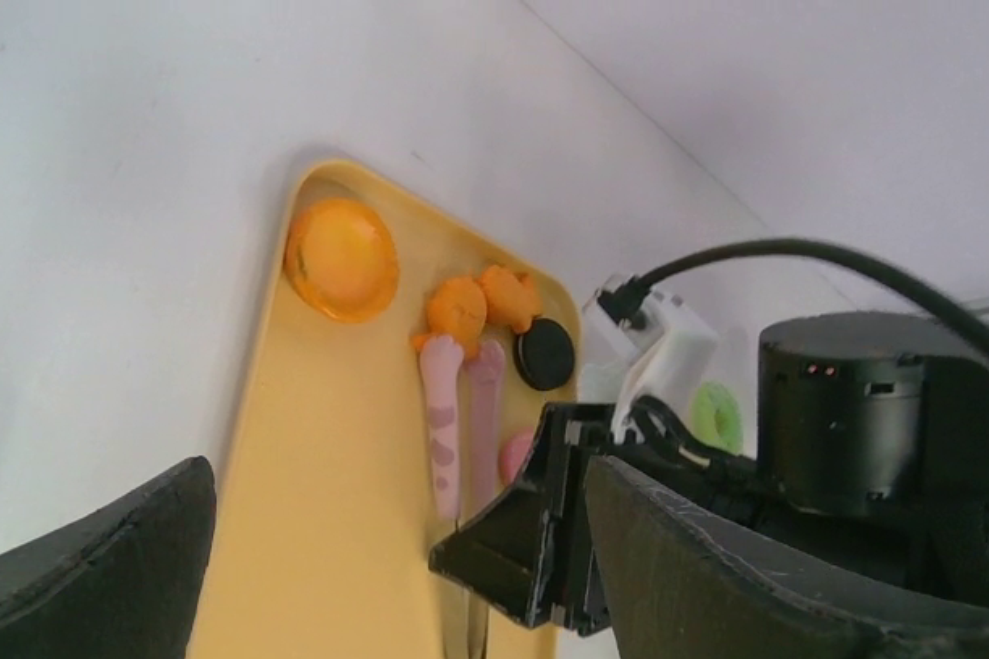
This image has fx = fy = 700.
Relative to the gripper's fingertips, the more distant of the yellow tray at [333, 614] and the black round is the black round.
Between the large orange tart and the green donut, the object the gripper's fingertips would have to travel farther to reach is the green donut.
